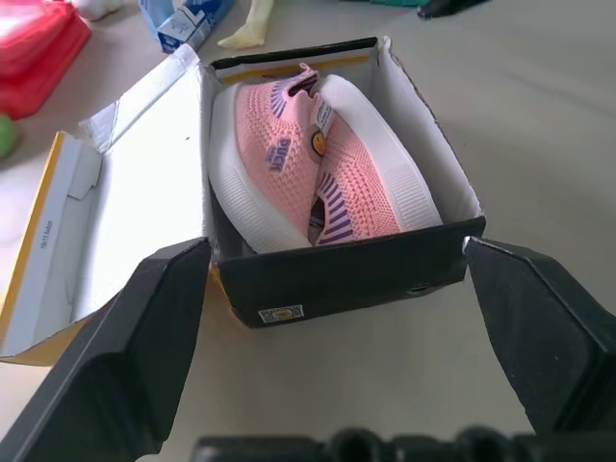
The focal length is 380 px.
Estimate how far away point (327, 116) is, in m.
0.22
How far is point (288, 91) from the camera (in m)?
0.21
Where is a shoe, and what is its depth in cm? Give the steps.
Position in the image: (266, 143)
Edges: (208, 162), (320, 156)
Apparent span = √((320 − 208)² + (162 − 156)²) = 112 px
True span ≈ 5.9 cm
Distance from the camera = focal length × true span ÷ apparent span = 380 × 5.9 ÷ 112 = 20.0 cm
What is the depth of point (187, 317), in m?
0.08
